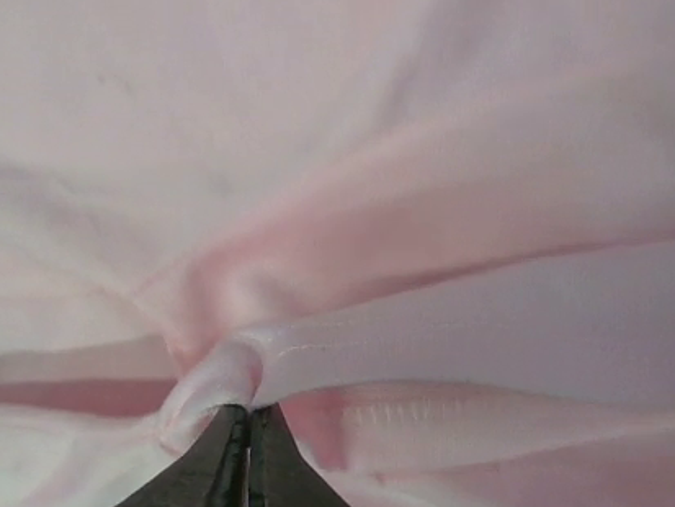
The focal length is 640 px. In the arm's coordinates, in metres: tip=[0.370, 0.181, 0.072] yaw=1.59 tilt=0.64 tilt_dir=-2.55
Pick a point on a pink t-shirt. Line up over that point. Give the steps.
Pink t-shirt: pixel (229, 375)
Where the gripper would land: (308, 357)
Offset right in the picture ≈ -0.022 m
Offset up in the picture ≈ -0.007 m
Picture right, in the arm's axes = (cos(yaw), sin(yaw)) = (cos(1.59), sin(1.59)) = (-0.019, 1.000)
Picture up, in the arm's axes = (-sin(yaw), cos(yaw)) = (-1.000, -0.019)
Move = offset right * picture right + offset up * picture up = -0.022 * (-0.019, 1.000) + (-0.007) * (-1.000, -0.019) = (0.007, -0.022) m
Goal = tip + move = (0.370, 0.181) + (0.007, -0.022) = (0.377, 0.159) m
Length of the move = sqrt(0.007^2 + (-0.022)^2) = 0.023 m
Lined up before moving (within 0.02 m)? 0.023 >= 0.02, so no
